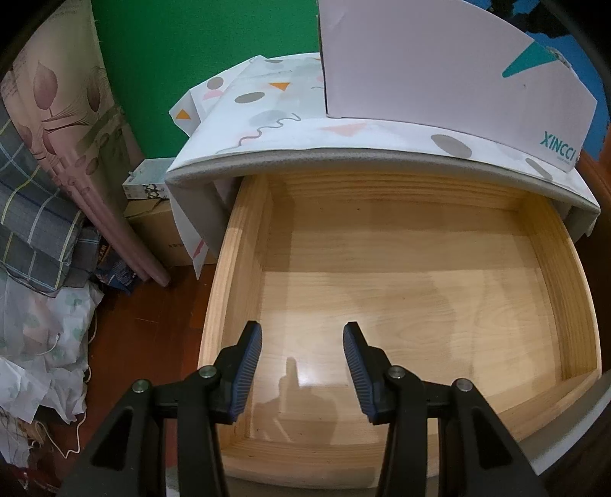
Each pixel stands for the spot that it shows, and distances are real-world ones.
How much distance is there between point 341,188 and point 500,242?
24.6 cm

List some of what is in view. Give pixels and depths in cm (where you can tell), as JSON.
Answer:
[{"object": "cardboard carton", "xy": [160, 237], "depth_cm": 54.9}, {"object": "white box", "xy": [439, 65]}, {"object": "wooden drawer", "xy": [401, 291], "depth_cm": 23.1}]

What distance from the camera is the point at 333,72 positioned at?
0.393ft

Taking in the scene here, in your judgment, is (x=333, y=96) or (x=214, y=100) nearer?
(x=333, y=96)

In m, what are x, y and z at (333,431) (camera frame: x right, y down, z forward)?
(0.029, 0.150, 0.169)

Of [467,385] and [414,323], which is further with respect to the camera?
[414,323]

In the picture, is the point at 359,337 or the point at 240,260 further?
the point at 240,260

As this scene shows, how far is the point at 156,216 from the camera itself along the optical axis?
48.2cm

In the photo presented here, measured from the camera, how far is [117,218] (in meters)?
0.385

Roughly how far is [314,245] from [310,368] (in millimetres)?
136

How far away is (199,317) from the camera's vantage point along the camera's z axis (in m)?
0.594

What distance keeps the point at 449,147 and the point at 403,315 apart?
0.163m

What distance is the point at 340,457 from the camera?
0.418 feet

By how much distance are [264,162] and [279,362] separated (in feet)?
0.563

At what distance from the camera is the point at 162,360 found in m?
0.536

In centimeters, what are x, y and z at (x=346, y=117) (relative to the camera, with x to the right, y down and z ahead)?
(3.4, -10.9, 15.0)

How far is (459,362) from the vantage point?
0.605ft

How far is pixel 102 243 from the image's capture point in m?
0.485
